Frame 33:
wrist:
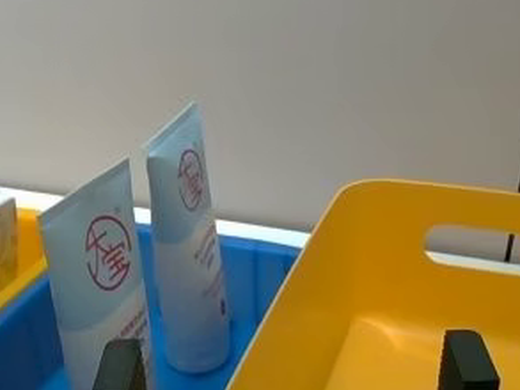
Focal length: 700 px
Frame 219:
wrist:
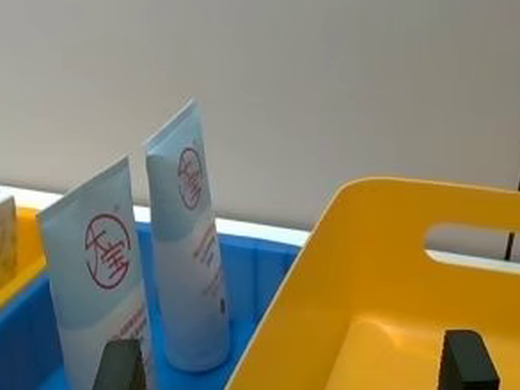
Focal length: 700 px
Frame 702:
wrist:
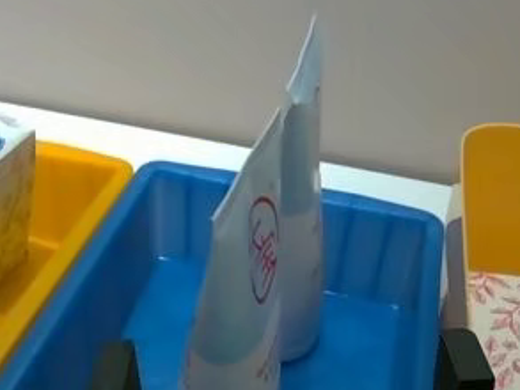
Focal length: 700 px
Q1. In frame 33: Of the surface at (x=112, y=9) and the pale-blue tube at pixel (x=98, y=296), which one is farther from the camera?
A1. surface at (x=112, y=9)

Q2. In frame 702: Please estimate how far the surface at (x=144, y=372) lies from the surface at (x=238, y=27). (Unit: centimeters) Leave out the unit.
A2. 28.4

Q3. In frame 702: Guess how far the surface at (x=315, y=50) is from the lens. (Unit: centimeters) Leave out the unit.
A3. 32.6

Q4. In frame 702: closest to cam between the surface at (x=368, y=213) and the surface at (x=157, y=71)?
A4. surface at (x=368, y=213)

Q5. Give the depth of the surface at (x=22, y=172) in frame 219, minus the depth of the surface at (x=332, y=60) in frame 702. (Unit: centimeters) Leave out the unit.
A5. 21.6

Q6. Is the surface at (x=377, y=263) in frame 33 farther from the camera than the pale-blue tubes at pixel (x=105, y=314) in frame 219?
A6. Yep

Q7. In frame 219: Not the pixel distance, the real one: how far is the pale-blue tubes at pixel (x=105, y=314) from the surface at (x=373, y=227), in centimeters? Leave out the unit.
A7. 23.1

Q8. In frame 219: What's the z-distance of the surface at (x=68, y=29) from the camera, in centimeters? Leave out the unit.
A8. 67.3

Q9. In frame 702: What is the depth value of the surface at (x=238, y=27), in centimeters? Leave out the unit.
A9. 54.4

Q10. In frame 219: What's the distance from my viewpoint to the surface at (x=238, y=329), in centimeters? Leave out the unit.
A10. 52.1

